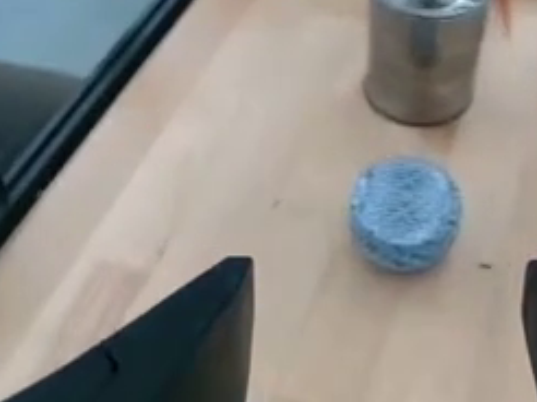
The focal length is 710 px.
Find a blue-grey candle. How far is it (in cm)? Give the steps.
Location: (404, 213)
Opposite edges: (404, 158), (404, 272)
Apparent span = 272 - 158 = 114 px
Actual span: about 6.4 cm
Depth = focal length * actual span / apparent span = 710 * 6.4 / 114 = 39.9 cm
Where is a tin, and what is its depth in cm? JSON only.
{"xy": [426, 38], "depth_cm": 42.7}
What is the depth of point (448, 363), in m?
0.369
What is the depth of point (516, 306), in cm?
39.1
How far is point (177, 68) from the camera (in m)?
0.521
